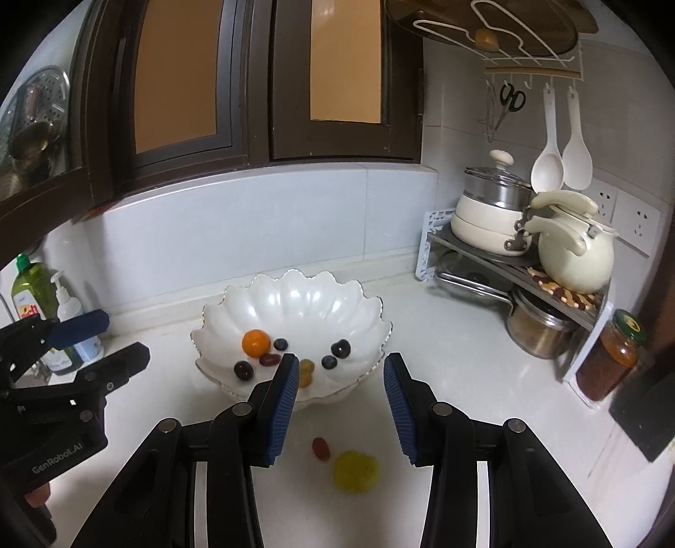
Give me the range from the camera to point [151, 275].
39.3 centimeters

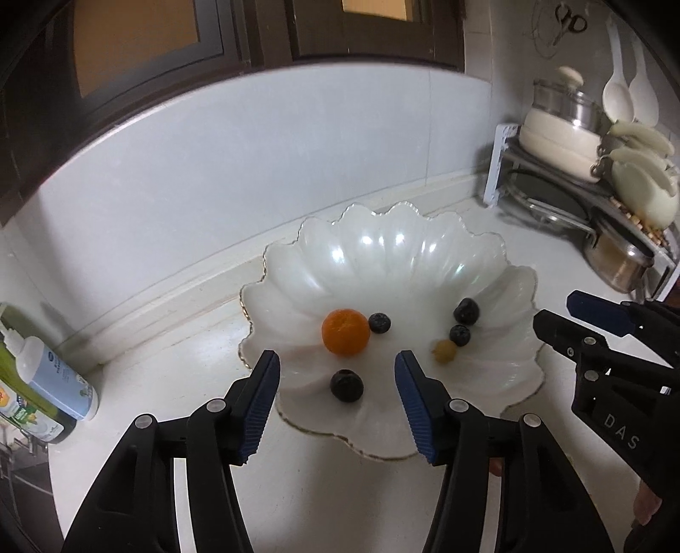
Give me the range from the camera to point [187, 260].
27.5 centimeters

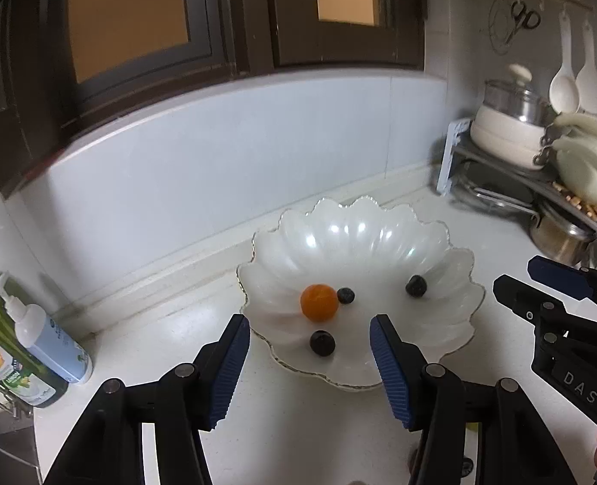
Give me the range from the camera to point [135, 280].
32.9 centimeters

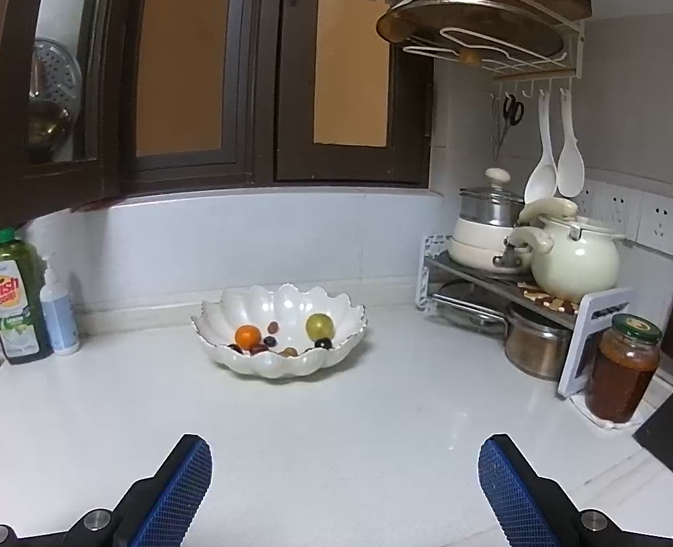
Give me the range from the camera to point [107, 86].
58.2 centimeters

